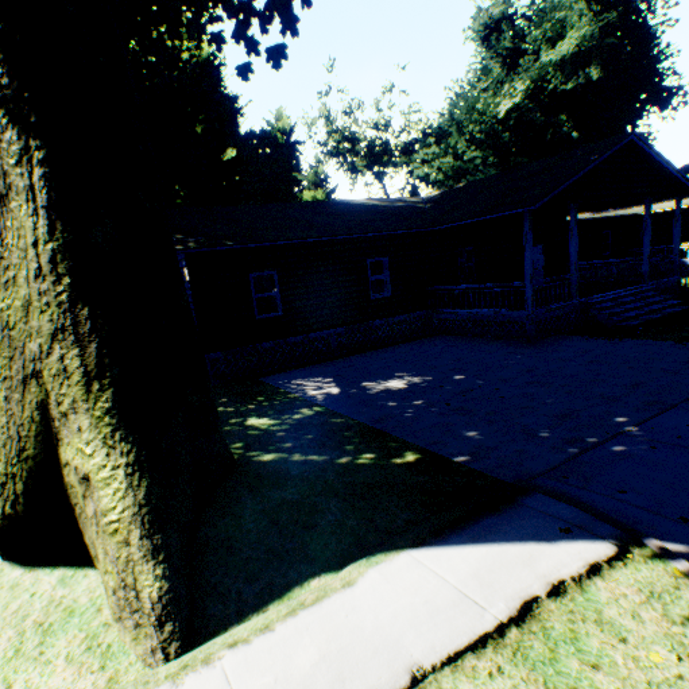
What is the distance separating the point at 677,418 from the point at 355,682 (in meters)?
7.40

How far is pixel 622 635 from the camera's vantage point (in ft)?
11.8

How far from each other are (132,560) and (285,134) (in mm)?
63371

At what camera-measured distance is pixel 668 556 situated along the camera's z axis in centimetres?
445

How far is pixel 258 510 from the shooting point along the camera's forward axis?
6160 millimetres

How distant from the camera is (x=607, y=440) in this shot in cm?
732

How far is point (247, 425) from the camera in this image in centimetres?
992

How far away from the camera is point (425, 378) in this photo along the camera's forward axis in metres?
12.3

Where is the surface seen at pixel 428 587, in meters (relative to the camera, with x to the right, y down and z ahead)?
(0.82, 2.41, 4.27)

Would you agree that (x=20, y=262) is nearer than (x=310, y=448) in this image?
Yes

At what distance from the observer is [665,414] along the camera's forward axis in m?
8.14

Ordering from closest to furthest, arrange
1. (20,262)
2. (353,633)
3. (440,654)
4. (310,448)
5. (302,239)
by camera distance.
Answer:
(440,654) → (353,633) → (20,262) → (310,448) → (302,239)

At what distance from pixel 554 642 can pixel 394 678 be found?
135cm

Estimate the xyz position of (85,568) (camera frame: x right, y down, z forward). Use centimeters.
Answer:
(-328, 284, 515)

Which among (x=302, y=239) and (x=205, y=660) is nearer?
(x=205, y=660)

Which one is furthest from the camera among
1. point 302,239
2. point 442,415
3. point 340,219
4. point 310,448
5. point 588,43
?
point 588,43

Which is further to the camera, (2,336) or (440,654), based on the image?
(2,336)

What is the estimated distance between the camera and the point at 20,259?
4.96 meters

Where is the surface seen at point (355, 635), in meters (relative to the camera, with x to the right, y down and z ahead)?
(0.09, 2.59, 3.76)

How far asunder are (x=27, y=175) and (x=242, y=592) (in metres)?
5.31

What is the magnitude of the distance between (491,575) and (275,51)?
18.4 m

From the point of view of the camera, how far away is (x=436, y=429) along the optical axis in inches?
336

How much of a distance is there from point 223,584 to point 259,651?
119 centimetres
